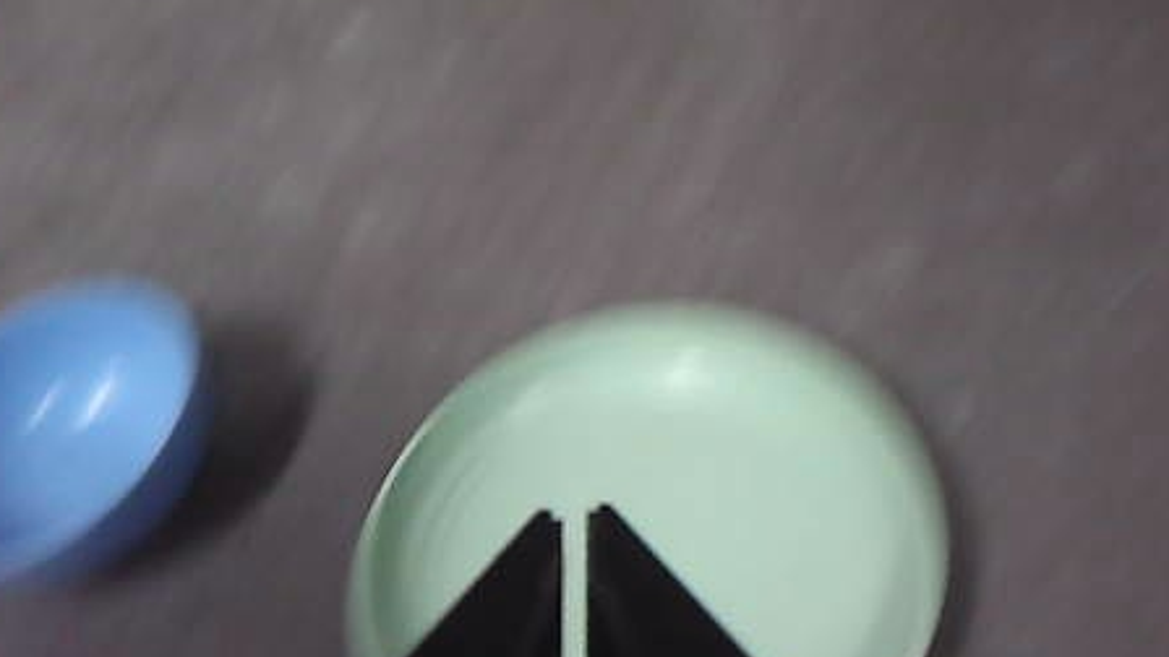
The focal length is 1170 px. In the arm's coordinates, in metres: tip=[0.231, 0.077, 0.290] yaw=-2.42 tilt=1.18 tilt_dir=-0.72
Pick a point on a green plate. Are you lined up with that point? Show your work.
Green plate: pixel (731, 481)
Spot straight below the gripper: below the picture
Offset right in the picture ≈ -0.016 m
Offset up in the picture ≈ 0.183 m
Picture right, in the arm's axes = (cos(yaw), sin(yaw)) = (cos(-2.42), sin(-2.42)) = (-0.751, -0.661)
Picture up, in the arm's axes = (-sin(yaw), cos(yaw)) = (0.661, -0.751)
Move = offset right · picture right + offset up · picture up = -0.016 · (-0.751, -0.661) + 0.183 · (0.661, -0.751) = (0.133, -0.127) m
New position = tip + move = (0.231, 0.077) + (0.133, -0.127) = (0.364, -0.050) m
Length of the move = √(0.133² + (-0.127)²) = 0.184 m
Lined up (within 0.02 m)? 0.184 ≥ 0.02, so no
